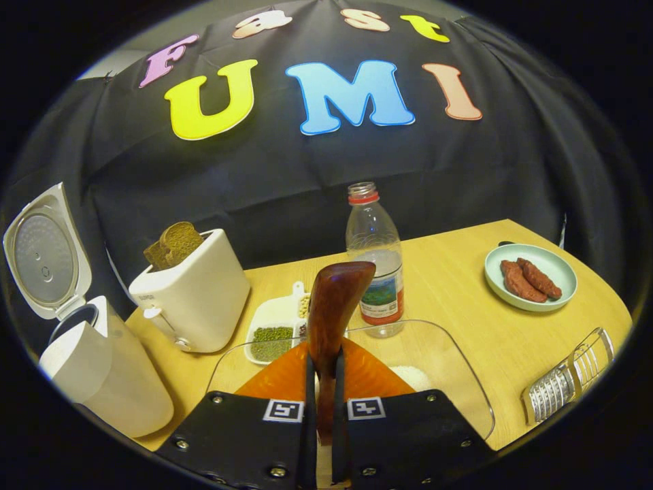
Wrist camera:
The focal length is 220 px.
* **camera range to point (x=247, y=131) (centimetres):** 51
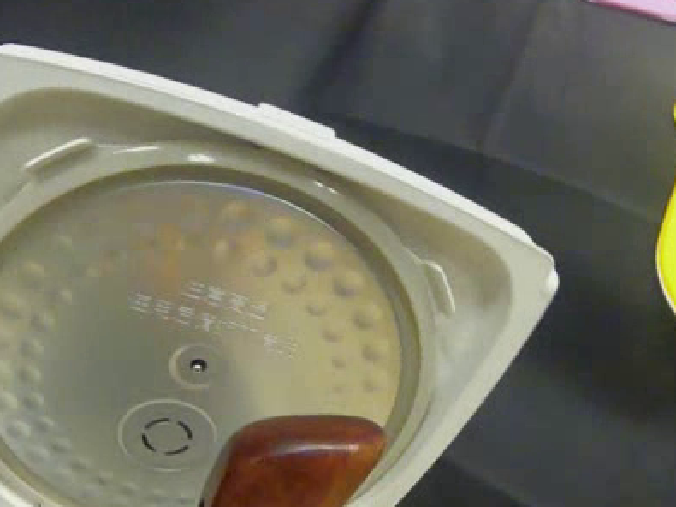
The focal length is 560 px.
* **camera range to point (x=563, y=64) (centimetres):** 66
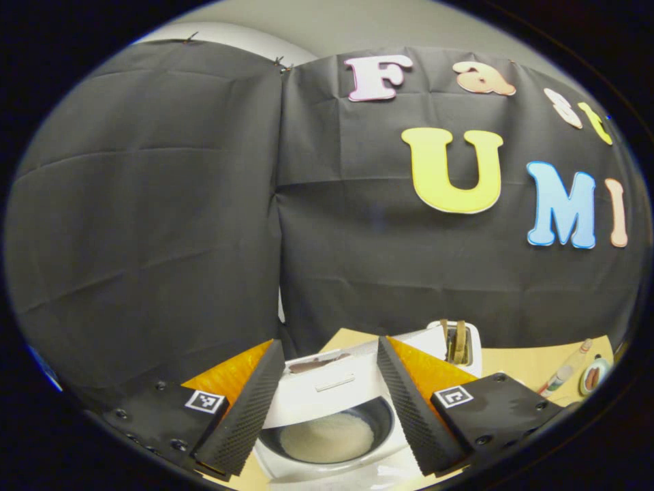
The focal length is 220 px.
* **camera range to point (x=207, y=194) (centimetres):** 67
